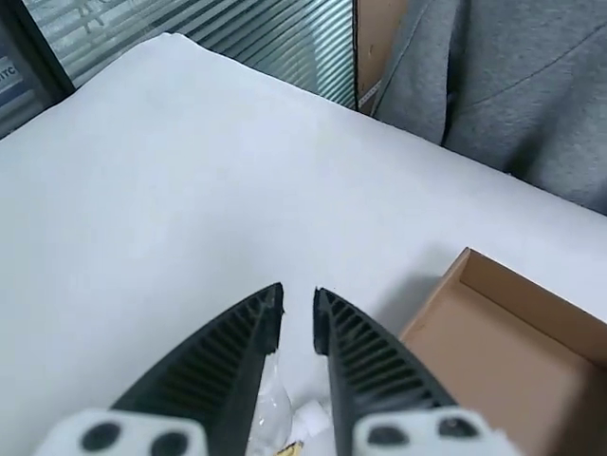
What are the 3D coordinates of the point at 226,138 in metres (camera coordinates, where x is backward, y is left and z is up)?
(-0.484, 0.096, 0.102)

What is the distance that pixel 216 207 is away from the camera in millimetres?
431

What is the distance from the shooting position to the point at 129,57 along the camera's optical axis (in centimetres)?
57.2

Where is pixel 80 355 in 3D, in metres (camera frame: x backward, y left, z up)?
(-0.359, 0.193, -0.106)

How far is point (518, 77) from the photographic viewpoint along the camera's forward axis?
42.0 centimetres

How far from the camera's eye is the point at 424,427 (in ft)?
0.246

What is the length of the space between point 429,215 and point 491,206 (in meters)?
0.064

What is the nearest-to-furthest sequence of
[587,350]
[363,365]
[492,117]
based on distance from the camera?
[363,365]
[587,350]
[492,117]

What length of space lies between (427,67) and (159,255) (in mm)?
351

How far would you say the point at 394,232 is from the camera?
41.3 cm

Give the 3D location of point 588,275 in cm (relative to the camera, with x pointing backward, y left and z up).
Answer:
(-38.7, -25.0, -4.3)

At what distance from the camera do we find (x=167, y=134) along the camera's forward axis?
1.610ft

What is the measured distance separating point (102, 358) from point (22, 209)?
0.201m

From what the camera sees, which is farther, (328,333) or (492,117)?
(492,117)

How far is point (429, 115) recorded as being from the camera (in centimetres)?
52.5

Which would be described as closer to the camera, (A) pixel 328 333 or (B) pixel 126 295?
(A) pixel 328 333

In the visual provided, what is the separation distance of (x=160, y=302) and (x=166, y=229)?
0.077 m

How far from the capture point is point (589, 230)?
416 mm

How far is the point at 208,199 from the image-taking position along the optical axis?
0.437 meters

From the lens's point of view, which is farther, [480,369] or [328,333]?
[480,369]

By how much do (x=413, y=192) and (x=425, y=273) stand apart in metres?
0.093

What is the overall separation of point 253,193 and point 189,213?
0.221 feet

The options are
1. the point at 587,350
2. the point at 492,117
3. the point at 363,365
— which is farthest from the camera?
the point at 492,117
